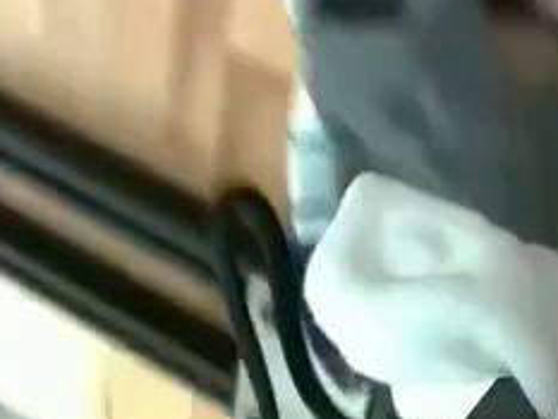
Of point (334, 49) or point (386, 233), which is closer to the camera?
point (386, 233)

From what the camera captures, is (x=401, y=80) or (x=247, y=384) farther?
(x=247, y=384)

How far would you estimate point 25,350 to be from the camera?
0.406m

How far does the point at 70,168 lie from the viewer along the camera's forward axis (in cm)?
30.3

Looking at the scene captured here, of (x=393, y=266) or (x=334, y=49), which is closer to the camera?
(x=393, y=266)

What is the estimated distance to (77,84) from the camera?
305mm

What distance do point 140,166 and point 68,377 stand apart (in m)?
0.140

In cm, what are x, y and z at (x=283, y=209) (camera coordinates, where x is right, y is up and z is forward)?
(0.3, 0.0, 26.9)

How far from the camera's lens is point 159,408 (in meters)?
0.360

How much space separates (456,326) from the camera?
10.8cm

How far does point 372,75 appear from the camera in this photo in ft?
0.552

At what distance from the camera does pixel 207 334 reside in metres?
0.304

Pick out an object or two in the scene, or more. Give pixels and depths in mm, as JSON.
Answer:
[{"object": "grey sock", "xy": [441, 116], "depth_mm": 165}, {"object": "white cloth", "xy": [441, 298], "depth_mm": 111}]

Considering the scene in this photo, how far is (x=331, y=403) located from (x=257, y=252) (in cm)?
5.8

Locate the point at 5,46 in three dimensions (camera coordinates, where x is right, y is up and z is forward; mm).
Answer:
(-97, 59, 320)

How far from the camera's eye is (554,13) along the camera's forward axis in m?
0.148

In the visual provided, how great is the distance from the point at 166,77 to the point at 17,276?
12.1 centimetres

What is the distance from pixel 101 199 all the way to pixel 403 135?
15.5 centimetres
